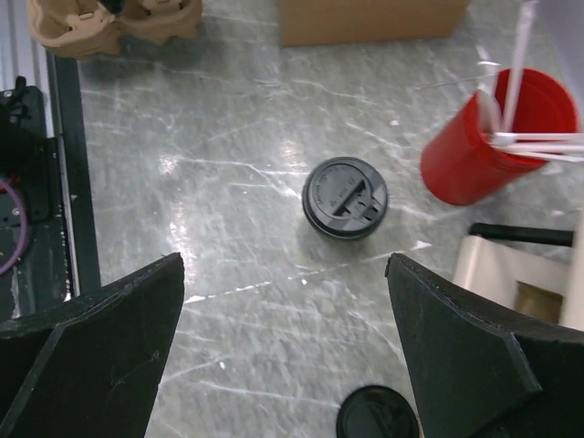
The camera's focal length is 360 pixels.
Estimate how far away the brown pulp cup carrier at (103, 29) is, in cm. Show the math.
Physical span ≈ 20.4 cm
Endpoints: (30, 29), (195, 29)
Span in pixels = 195 − 30 = 165 px
Depth = focal length × physical span ÷ span in pixels = 360 × 20.4 ÷ 165 = 44.5 cm
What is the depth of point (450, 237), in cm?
47.8
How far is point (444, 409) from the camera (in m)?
0.092
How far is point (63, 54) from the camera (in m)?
0.470
